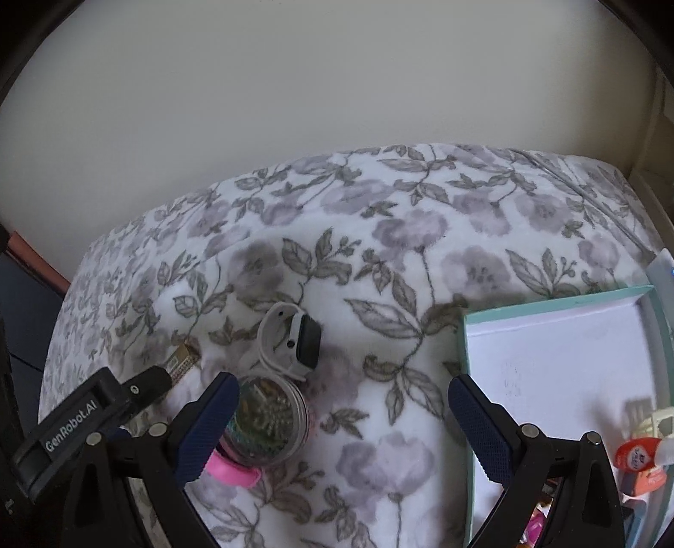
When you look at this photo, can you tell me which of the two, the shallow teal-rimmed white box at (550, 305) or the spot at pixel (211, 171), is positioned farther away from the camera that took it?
Looks like the spot at pixel (211, 171).
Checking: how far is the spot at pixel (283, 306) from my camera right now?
The spot at pixel (283, 306) sits about 210 millimetres away.
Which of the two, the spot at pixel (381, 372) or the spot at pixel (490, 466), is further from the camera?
The spot at pixel (381, 372) is the more distant one.
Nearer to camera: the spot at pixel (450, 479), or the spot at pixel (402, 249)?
The spot at pixel (450, 479) sits closer.
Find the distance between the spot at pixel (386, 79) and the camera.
Roughly 261 millimetres.
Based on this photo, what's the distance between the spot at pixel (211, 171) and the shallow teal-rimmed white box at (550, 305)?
484 millimetres or so.
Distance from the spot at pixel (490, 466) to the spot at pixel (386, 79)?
Roughly 370 millimetres.
